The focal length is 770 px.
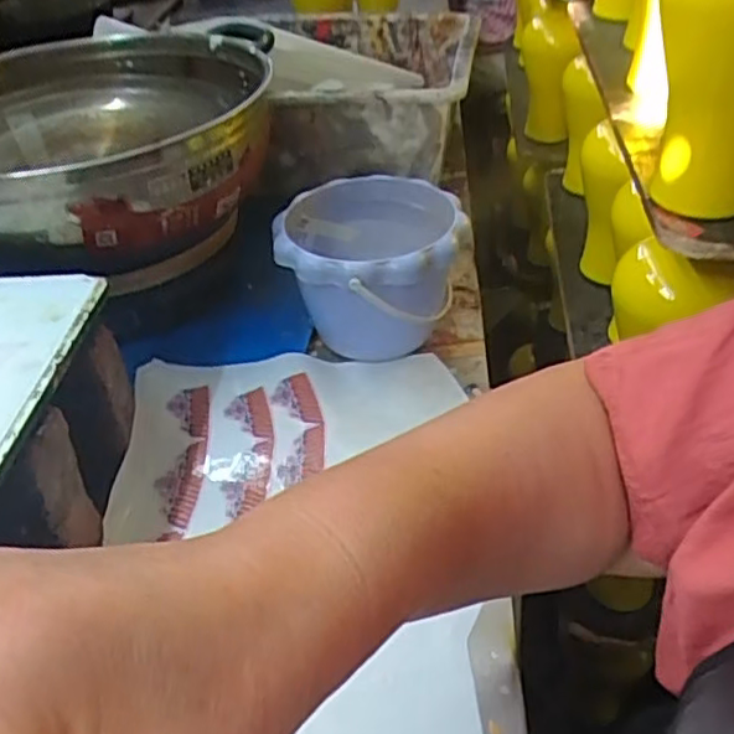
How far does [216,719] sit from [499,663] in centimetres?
31.4

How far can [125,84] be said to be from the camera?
822mm

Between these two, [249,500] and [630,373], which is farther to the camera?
[249,500]

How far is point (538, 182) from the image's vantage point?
1327 mm

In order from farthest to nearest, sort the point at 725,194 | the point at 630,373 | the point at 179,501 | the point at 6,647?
1. the point at 179,501
2. the point at 725,194
3. the point at 630,373
4. the point at 6,647

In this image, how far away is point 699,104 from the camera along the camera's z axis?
0.473 metres

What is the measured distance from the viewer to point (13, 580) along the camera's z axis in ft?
0.497

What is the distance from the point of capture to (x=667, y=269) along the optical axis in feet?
1.822

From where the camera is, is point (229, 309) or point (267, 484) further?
point (229, 309)

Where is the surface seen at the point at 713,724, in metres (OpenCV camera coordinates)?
(0.115, 0.118, 0.255)

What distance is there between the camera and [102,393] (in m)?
0.523

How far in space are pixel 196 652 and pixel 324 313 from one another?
1.626ft

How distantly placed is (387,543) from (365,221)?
20.78 inches

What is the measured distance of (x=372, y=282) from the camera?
1.899 ft

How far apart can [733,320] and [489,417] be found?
9.4 cm

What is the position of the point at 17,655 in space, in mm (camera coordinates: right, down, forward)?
(-63, 52, 139)

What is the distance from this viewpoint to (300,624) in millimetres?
177

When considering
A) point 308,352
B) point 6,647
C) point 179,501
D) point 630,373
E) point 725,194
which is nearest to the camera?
point 6,647

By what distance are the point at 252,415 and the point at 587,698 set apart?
54.2cm

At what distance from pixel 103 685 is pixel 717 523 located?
0.211m

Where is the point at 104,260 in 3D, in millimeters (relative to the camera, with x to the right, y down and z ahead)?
(-205, -83, 603)

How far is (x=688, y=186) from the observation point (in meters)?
0.496

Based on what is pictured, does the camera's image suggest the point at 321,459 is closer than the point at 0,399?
No
